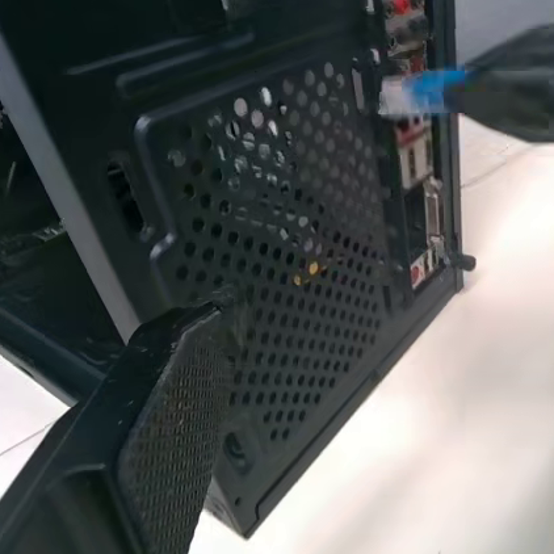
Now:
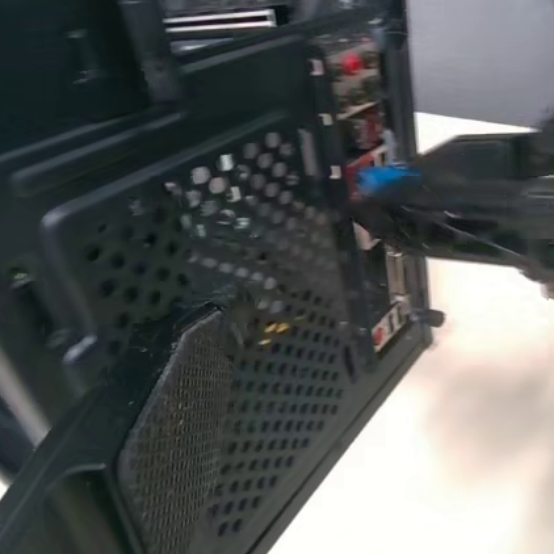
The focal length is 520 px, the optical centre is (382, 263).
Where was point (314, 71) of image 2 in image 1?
[368, 6]
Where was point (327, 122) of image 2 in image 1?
[376, 58]
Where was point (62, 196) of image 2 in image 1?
[152, 103]
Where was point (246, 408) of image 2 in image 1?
[298, 325]
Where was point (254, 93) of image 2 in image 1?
[314, 23]
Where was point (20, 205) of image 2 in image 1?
[118, 107]
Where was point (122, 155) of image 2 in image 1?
[202, 70]
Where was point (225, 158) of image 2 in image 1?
[286, 82]
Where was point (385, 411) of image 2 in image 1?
[418, 347]
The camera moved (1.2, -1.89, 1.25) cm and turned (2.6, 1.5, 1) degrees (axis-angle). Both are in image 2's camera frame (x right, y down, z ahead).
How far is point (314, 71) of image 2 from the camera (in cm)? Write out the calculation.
Match in image 1: (368, 6)
Lens distortion: small
Without the rotation = (368, 6) rotated by (-2.6, -1.5, -1) degrees = (351, 35)
Shift in x = 351 - 314 = 37 px
Pixels from centre = 351 - 382 = -31 px
Depth = (focal length × move right - pixels from centre × move ahead) / shift = (520 × 1.2 - (-31) × 1.25) / 37 = (624 - (-38.75)) / 37 = 662.75 / 37 = 17.9 cm
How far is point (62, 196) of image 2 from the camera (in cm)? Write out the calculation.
Match in image 1: (152, 103)
Lens distortion: small
Without the rotation = (152, 103) rotated by (-2.6, -1.5, -1) degrees = (136, 131)
Shift in x = 136 - 62 = 74 px
Pixels from centre = 136 - 382 = -246 px
Depth = (focal length × move right - pixels from centre × move ahead) / shift = (520 × 1.2 - (-246) × 1.25) / 74 = (624 - (-307.5)) / 74 = 931.5 / 74 = 12.6 cm
